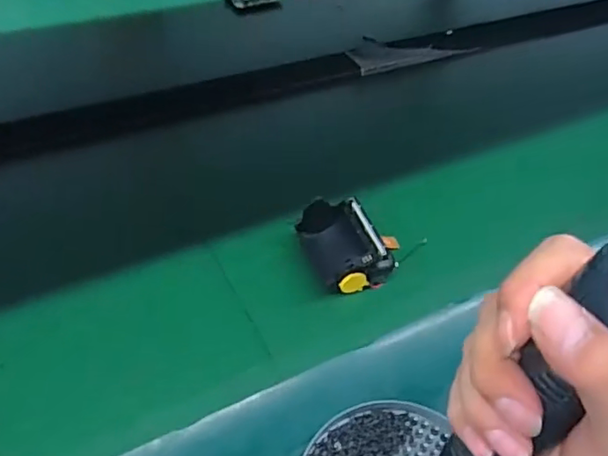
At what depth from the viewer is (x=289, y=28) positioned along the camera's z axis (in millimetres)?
750

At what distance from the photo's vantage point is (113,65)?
0.727m

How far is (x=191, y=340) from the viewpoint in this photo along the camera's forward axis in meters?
0.405

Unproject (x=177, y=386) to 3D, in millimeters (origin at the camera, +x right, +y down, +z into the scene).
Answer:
(-85, 107, 389)

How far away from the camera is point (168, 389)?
38.8 cm

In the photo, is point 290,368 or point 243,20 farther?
point 243,20

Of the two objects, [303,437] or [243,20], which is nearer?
[303,437]

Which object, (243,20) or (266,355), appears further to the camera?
(243,20)

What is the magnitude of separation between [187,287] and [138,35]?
421 millimetres

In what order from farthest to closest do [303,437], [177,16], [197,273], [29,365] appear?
[177,16], [197,273], [29,365], [303,437]

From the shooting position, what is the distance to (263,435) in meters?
0.335

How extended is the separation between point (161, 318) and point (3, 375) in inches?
4.00

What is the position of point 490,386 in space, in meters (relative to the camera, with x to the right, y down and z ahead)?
(0.070, 0.060, 0.213)

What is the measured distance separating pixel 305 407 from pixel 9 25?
0.574 meters

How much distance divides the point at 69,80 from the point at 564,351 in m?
0.689

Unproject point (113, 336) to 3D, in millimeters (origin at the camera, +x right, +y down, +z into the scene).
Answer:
(-131, 75, 402)

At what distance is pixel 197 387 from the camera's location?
38.9cm

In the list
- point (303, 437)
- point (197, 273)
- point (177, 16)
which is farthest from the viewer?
point (177, 16)

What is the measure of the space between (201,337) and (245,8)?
0.463 m

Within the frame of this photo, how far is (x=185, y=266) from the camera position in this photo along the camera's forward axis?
0.432 metres

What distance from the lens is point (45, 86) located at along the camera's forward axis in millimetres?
705

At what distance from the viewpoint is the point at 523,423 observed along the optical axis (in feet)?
0.673
